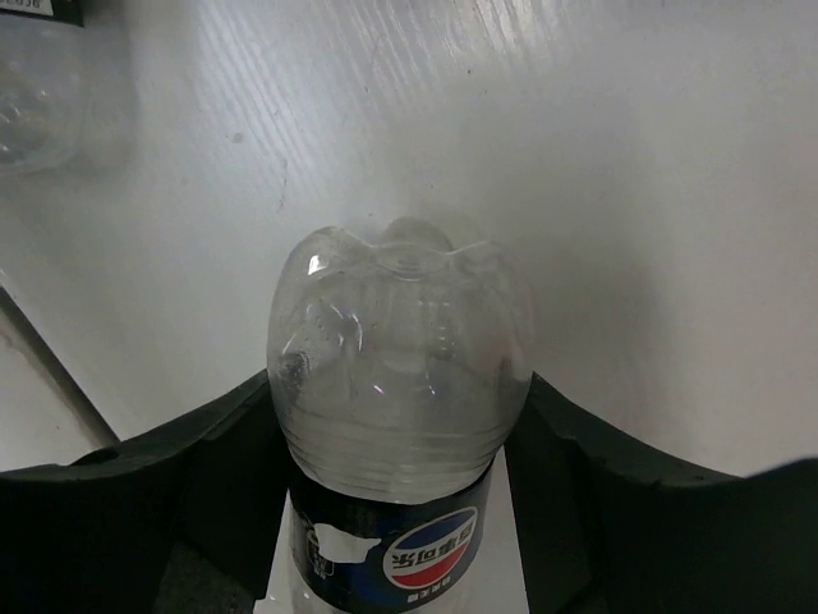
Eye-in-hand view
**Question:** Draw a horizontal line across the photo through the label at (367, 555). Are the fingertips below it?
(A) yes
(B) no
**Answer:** (B)

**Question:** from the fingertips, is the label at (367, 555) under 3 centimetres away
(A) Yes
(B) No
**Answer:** (B)

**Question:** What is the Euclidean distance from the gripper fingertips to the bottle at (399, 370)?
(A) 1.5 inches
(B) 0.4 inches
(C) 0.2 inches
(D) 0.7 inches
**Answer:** (A)

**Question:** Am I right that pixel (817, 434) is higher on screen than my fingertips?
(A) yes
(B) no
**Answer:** (B)

